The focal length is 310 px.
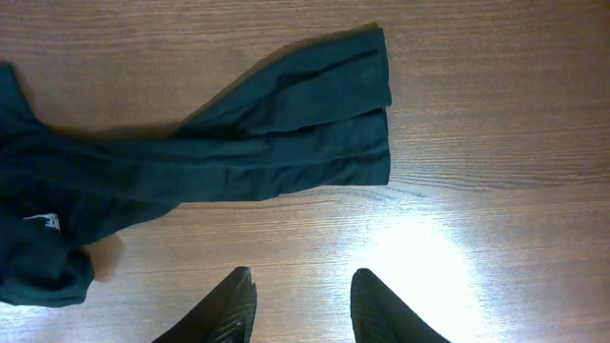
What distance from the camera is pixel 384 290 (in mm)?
76

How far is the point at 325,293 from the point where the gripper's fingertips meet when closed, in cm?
30.3

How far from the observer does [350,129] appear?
1.049 feet

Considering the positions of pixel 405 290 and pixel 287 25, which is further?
pixel 405 290

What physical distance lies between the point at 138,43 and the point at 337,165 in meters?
0.234

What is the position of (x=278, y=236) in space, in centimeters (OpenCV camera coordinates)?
(-2.7, 7.6, 35.3)

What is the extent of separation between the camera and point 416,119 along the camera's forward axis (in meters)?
0.333

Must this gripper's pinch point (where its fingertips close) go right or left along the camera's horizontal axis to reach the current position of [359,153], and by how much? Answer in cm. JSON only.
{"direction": "right", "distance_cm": 6.2}

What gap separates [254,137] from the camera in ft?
1.030

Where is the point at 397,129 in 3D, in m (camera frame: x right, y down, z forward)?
(0.103, -0.045, 0.334)

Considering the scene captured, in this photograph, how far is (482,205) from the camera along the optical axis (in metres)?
0.360

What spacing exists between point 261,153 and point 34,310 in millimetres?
325

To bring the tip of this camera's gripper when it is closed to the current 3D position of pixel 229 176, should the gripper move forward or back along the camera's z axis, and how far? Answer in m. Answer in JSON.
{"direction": "forward", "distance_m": 0.231}

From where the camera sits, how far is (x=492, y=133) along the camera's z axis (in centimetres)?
34.2

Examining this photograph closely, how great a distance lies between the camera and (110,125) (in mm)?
316

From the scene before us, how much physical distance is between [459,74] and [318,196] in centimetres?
19.9

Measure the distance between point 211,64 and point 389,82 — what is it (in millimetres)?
183

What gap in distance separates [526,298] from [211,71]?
0.470 m

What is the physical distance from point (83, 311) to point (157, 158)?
0.703ft

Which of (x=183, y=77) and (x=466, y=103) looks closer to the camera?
(x=183, y=77)

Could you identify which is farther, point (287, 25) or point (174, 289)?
point (174, 289)

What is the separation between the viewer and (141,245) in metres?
0.346

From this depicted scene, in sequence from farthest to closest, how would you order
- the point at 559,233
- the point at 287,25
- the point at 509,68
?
1. the point at 559,233
2. the point at 509,68
3. the point at 287,25

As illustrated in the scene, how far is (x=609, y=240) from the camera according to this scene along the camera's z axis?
38.1 cm

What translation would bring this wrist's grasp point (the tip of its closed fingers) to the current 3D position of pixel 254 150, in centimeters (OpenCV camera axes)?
(-4.9, -5.5, 22.0)

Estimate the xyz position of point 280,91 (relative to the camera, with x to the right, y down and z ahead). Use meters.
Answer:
(-0.021, -0.078, 0.309)

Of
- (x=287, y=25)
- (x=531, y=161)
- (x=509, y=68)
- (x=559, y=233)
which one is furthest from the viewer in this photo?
(x=559, y=233)
